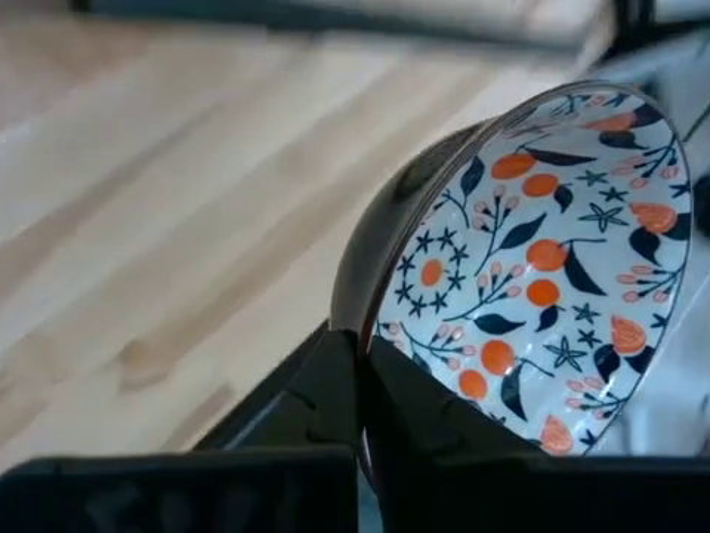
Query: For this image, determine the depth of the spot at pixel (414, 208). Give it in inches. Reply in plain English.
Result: From where the picture was taken, the spot at pixel (414, 208) is about 4.1 in away.
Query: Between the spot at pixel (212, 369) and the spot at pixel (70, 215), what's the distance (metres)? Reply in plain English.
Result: The distance from the spot at pixel (212, 369) to the spot at pixel (70, 215) is 0.164 m.
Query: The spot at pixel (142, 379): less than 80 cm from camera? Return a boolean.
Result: true
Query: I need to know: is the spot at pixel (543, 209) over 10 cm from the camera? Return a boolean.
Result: true
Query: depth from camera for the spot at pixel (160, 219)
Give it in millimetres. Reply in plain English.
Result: In this image, the depth of the spot at pixel (160, 219) is roughly 311 mm.
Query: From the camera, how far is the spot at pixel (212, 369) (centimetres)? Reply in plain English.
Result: The camera sees the spot at pixel (212, 369) at a depth of 37.6 cm.
